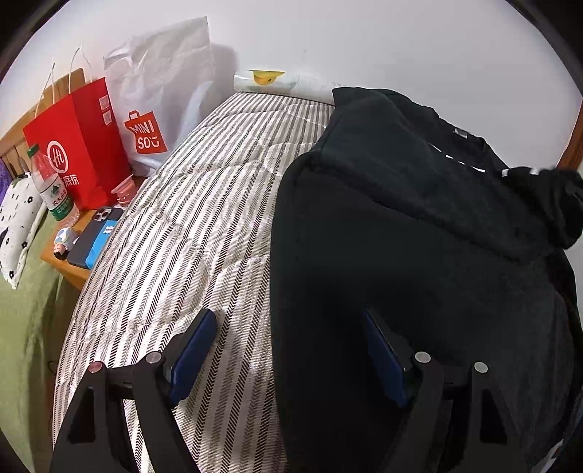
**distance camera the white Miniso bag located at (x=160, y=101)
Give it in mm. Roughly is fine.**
Around 263 millimeters.

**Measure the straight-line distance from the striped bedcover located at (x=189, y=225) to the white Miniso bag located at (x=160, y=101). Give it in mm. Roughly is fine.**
My estimate is 296 millimeters.

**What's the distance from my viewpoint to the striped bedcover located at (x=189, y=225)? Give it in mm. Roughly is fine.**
It's 144 millimeters away.

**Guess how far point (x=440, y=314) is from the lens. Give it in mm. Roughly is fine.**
Its depth is about 123 millimeters.

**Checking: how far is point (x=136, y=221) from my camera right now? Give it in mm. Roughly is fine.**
It's about 140 millimeters away.

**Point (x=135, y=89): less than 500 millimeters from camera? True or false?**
True

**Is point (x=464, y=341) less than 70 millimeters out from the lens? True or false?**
False

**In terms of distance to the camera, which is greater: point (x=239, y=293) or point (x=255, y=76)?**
Point (x=255, y=76) sits farther back.

